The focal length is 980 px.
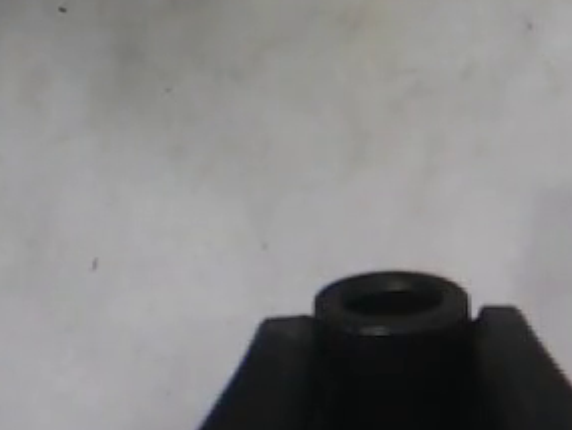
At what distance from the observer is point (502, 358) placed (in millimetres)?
103

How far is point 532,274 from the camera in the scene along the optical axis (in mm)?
184

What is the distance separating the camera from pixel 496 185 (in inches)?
7.21

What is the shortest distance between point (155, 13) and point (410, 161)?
0.056 metres

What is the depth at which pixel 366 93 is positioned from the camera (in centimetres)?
18.4

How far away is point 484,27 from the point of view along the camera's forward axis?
17.9cm

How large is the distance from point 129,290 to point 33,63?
1.86 inches

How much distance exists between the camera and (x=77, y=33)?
0.191 metres

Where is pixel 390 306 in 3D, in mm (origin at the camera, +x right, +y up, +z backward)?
(12, -11, -118)

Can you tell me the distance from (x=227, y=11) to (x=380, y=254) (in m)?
0.054

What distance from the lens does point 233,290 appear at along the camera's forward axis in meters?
0.193

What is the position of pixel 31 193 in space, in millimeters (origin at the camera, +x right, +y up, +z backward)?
(-49, 4, -197)

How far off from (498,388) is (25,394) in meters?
0.126

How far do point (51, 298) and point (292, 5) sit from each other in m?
0.073

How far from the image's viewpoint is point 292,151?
18.8 centimetres

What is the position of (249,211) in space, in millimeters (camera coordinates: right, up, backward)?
(-7, 1, -191)

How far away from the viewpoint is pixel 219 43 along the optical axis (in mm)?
187

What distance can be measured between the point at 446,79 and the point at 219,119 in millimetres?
44
